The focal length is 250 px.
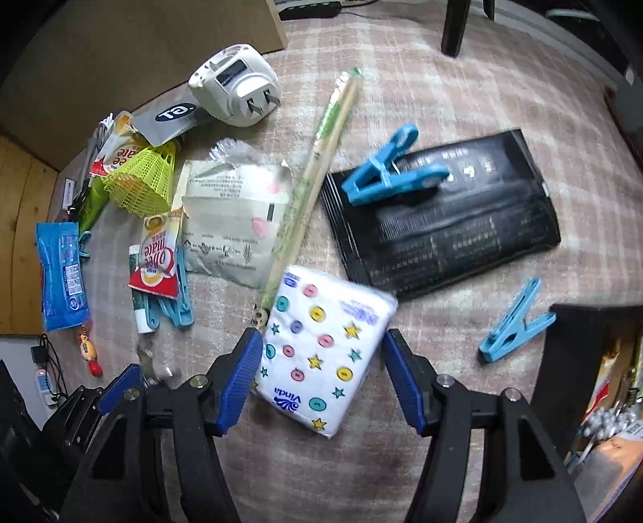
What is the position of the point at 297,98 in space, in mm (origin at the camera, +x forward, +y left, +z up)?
(145, 18, 121)

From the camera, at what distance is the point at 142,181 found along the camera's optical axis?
0.12 metres

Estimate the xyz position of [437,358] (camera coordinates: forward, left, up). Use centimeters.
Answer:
(11.8, -6.2, -4.9)

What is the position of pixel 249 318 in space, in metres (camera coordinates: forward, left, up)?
(0.141, 0.043, -0.030)

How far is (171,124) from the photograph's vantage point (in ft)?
0.46

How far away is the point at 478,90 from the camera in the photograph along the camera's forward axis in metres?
0.12

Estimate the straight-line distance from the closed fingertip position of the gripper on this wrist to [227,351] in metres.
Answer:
0.07

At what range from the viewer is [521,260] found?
109 millimetres

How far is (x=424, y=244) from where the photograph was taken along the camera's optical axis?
11.2 cm

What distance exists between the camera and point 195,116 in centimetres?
14.4

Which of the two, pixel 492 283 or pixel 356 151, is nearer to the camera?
pixel 492 283

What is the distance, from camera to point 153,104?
0.613 ft

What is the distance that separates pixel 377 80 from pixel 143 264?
8.27 inches

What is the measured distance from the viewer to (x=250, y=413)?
0.14 metres

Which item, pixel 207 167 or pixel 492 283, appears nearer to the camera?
pixel 492 283

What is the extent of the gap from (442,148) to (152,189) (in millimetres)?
184

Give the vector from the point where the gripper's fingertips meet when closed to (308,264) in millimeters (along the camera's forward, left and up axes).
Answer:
(6, 8, 39)

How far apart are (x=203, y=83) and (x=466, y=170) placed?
6.33 inches

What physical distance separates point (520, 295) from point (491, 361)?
0.04m

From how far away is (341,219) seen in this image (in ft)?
0.41

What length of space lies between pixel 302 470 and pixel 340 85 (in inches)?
10.48

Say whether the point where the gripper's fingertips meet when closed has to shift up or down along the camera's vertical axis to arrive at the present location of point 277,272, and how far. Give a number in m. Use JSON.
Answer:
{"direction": "up", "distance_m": 0.034}

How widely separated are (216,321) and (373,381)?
103 millimetres

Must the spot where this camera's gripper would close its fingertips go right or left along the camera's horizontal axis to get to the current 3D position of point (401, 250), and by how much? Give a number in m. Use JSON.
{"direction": "right", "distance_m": 0.037}
